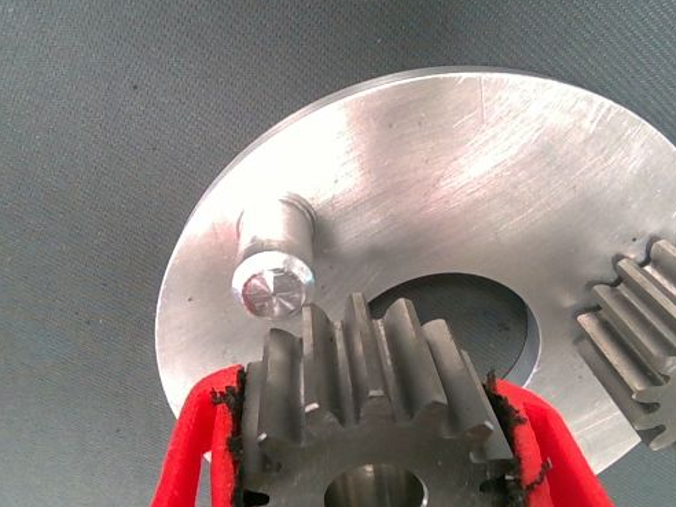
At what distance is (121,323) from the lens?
0.13 m

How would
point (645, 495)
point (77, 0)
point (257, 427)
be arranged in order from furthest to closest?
1. point (645, 495)
2. point (77, 0)
3. point (257, 427)

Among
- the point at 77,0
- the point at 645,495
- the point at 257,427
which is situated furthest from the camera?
the point at 645,495

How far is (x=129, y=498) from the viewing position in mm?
166

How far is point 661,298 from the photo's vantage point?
0.365 feet

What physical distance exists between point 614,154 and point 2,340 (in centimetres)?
15.2

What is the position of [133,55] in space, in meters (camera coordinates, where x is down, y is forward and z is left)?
(-0.039, 0.105, 0.041)

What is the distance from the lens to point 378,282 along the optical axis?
0.403ft

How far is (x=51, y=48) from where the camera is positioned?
10.3 centimetres

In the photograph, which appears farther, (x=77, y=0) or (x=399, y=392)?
(x=77, y=0)

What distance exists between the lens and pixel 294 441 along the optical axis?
0.07m

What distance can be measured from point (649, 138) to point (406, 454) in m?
0.08

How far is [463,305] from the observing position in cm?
13.8

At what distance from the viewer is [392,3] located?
0.10 m

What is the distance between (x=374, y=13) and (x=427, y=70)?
0.02 metres

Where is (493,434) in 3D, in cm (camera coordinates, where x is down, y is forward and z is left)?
(2.6, 7.9, -2.3)

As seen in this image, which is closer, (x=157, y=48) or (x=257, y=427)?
(x=257, y=427)

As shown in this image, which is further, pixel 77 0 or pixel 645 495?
pixel 645 495

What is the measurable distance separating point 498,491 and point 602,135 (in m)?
0.07

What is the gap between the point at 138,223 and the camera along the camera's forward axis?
12.2 centimetres

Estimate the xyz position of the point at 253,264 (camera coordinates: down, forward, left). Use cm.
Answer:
(0.2, 9.3, 1.5)

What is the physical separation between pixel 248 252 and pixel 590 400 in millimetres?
104
